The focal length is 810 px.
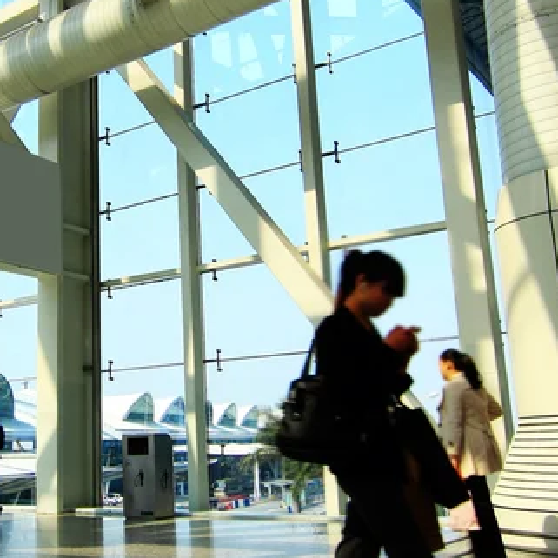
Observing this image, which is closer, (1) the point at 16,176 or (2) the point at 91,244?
(1) the point at 16,176

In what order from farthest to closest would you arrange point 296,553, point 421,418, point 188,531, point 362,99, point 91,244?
point 91,244
point 362,99
point 188,531
point 296,553
point 421,418

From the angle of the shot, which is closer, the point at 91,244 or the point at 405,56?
the point at 405,56

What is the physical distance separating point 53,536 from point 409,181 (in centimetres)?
604

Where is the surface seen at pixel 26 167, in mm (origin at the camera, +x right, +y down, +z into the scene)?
(-3321, -1466, 10403)

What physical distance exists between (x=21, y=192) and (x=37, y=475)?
4779 mm

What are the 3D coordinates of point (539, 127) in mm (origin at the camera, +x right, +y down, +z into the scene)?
(2291, -1337, 7189)

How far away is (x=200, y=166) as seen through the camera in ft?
37.5

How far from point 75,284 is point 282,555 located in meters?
7.66

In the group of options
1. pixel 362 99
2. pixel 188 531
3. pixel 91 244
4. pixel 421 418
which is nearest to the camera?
pixel 421 418

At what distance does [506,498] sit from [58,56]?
826cm

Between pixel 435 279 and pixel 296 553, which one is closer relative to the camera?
pixel 296 553

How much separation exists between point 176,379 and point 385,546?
988cm

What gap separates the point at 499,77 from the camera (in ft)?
24.9

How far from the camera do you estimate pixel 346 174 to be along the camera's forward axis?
10.9m

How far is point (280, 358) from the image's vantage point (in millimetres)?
11374

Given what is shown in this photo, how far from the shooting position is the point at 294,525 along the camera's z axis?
9.51 m

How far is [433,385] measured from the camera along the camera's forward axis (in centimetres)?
999

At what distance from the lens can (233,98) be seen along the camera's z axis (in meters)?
12.1

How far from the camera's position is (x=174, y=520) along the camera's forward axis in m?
10.6

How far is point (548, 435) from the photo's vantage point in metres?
6.84

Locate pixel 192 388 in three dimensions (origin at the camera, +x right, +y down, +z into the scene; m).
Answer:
(-1.29, 1.62, 11.94)

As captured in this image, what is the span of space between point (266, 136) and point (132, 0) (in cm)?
271
